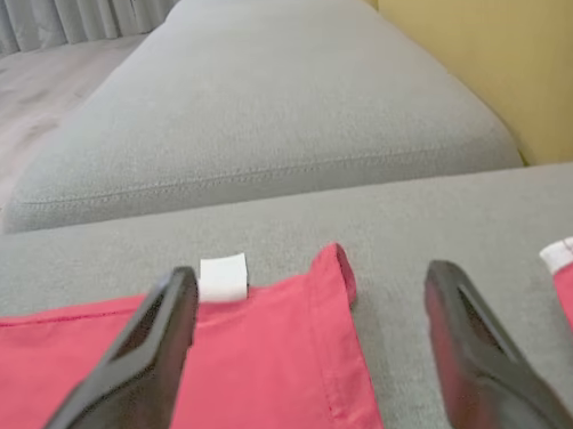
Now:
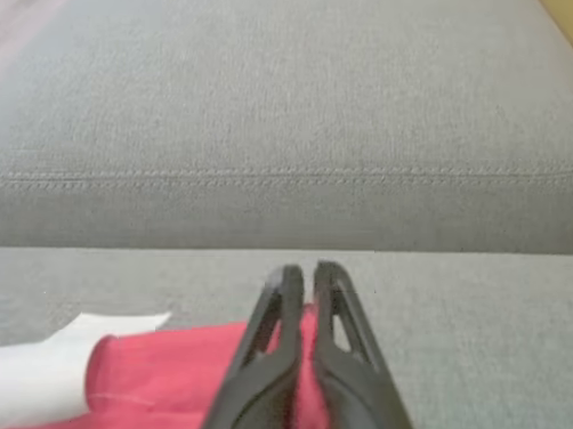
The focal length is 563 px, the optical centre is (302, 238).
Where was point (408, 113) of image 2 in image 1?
[344, 123]
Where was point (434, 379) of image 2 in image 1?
[363, 210]
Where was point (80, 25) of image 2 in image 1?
[97, 110]
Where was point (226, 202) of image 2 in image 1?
[222, 195]
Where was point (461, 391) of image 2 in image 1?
[379, 212]
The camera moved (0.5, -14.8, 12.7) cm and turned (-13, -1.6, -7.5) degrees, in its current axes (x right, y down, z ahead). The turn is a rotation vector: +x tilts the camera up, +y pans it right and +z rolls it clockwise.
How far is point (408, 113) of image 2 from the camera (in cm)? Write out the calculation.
Match in image 1: (344, 123)
Lens distortion: small
With the camera's turn undone = (344, 123) rotated by (13, 1.6, 7.5) degrees = (388, -11)
Shift in y = -11 - 113 = -124 px
Pixels from centre = -11 - 238 = -249 px
Depth = (focal length * move down - pixels from centre * move ahead) / shift = (563 * (-14.8) - (-249) * 12.7) / (-124) = (-8332.4 - (-3162.3)) / (-124) = -5170.1 / (-124) = 41.7 cm
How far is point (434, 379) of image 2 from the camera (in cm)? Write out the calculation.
Match in image 1: (363, 210)
Lens distortion: small
With the camera's turn undone = (363, 210) rotated by (13, 1.6, 7.5) degrees = (393, 88)
Shift in y = 88 - 379 = -291 px
Pixels from centre = 88 - 238 = -150 px
Depth = (focal length * move down - pixels from centre * move ahead) / shift = (563 * (-14.8) - (-150) * 12.7) / (-291) = (-8332.4 - (-1905)) / (-291) = -6427.4 / (-291) = 22.1 cm
